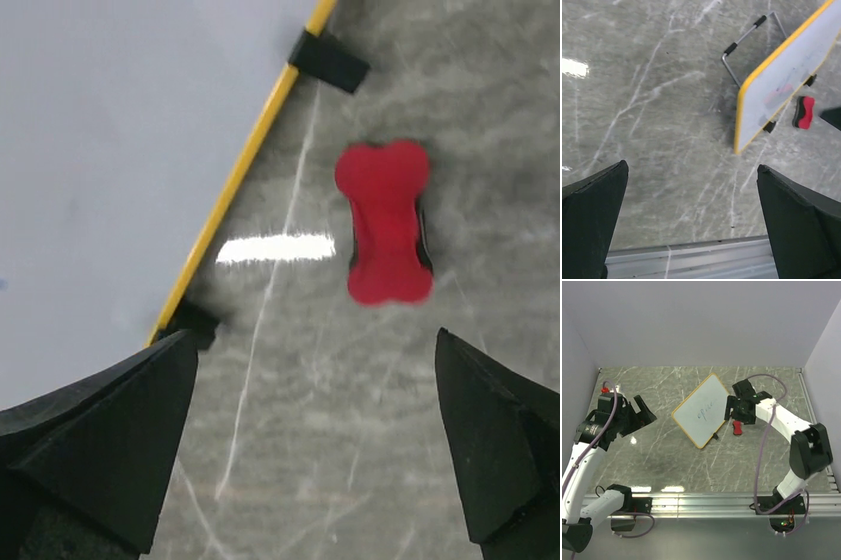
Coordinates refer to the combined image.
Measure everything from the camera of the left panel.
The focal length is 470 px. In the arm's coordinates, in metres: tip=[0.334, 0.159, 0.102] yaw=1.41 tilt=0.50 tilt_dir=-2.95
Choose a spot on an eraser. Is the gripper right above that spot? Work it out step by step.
Eraser: pixel (387, 227)
Spot straight below the gripper: (348, 263)
Gap right in the picture ≈ 0.017 m
Gap up in the picture ≈ 0.019 m
Picture right, in the arm's axes = (cos(yaw), sin(yaw)) = (cos(1.41), sin(1.41)) = (0.160, 0.987)
Picture up, in the arm's axes = (-sin(yaw), cos(yaw)) = (-0.987, 0.160)
Move = gap right × picture right + gap up × picture up = 0.017 × (0.160, 0.987) + 0.019 × (-0.987, 0.160) = (-0.016, 0.020) m
Goal = tip + move = (0.334, 0.159) + (-0.016, 0.020) = (0.318, 0.179) m
Length of the move = √((-0.016)² + 0.020²) = 0.026 m
Lined up (within 0.02 m)? 0.026 ≥ 0.02, so no
